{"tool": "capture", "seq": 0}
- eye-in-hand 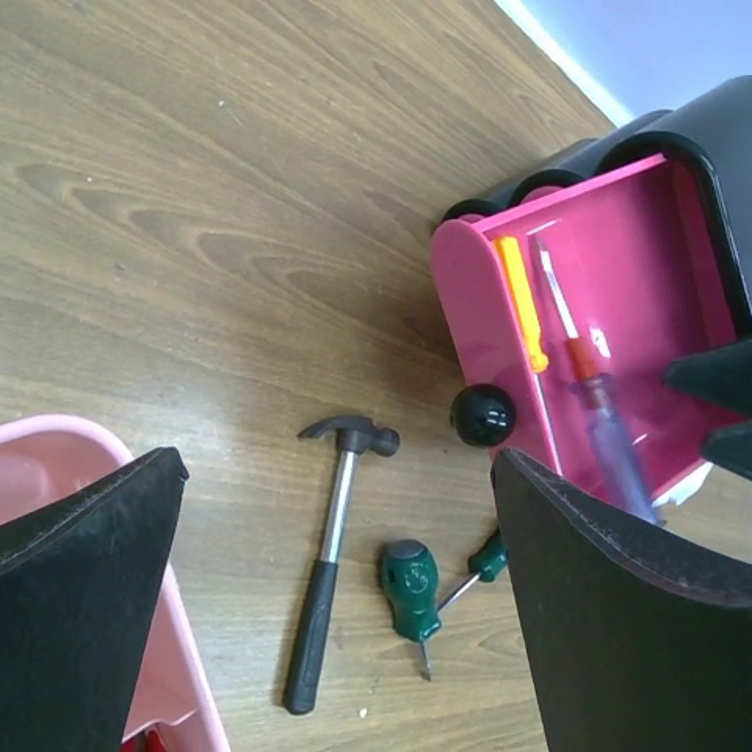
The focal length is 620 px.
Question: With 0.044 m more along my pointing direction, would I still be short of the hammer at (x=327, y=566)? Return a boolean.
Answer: true

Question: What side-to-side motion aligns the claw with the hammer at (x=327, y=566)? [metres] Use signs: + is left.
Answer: +0.01

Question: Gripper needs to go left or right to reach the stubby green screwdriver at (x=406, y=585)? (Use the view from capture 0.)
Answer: right

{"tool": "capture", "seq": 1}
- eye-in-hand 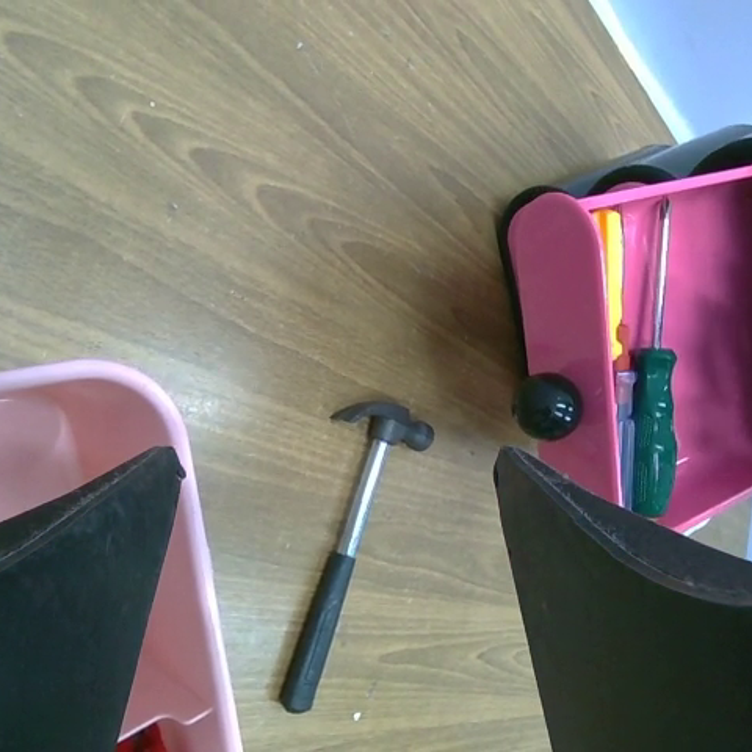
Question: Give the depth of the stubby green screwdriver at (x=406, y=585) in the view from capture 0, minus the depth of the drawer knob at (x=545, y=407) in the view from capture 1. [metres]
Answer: 0.10

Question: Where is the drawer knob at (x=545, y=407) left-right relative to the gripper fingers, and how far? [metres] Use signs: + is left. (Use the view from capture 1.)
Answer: -0.09

